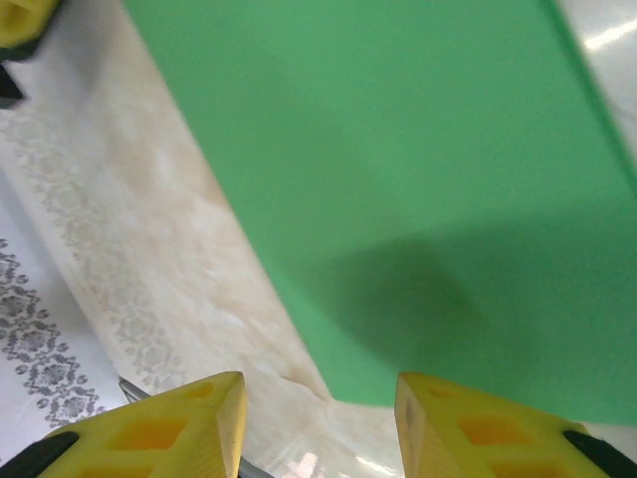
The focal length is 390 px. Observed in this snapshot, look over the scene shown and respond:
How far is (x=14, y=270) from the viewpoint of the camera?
568 millimetres

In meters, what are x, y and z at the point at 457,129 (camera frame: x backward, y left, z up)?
(-0.066, -0.023, 0.019)

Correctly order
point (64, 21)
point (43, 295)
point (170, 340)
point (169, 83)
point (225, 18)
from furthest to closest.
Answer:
point (43, 295) > point (170, 340) > point (64, 21) > point (169, 83) > point (225, 18)

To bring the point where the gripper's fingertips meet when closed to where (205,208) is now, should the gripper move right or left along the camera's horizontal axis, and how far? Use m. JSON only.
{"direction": "left", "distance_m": 0.043}

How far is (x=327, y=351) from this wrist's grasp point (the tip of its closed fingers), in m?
0.03

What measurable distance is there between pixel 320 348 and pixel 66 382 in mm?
623

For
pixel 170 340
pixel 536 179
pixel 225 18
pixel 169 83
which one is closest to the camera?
pixel 536 179

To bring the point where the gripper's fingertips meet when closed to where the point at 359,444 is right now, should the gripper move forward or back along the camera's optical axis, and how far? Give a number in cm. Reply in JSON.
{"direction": "forward", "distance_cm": 4.7}

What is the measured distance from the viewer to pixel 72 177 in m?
0.27

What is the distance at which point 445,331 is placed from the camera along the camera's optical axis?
0.287ft

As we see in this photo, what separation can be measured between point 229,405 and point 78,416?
663 millimetres

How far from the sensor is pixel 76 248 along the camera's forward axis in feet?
1.25

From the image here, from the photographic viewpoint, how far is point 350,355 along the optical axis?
4.68 inches

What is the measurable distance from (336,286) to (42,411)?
0.66 meters

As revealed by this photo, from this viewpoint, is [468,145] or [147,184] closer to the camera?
[468,145]

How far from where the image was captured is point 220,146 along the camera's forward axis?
12.0 cm

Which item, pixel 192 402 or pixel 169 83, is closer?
pixel 192 402

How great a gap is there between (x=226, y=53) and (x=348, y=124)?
0.04 m

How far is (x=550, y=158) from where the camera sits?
0.06m

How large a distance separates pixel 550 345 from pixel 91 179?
256 mm

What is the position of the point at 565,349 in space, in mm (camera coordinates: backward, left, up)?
(-69, -44, -19)

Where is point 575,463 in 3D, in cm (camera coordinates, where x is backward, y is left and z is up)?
(-5.6, -3.7, -3.2)

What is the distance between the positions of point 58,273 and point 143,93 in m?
0.58

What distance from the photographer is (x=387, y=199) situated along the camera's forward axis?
0.08m

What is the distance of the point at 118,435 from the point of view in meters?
0.07

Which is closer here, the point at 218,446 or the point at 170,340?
the point at 218,446

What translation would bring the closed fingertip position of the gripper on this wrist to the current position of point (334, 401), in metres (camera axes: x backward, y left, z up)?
(-0.046, -0.005, -0.021)
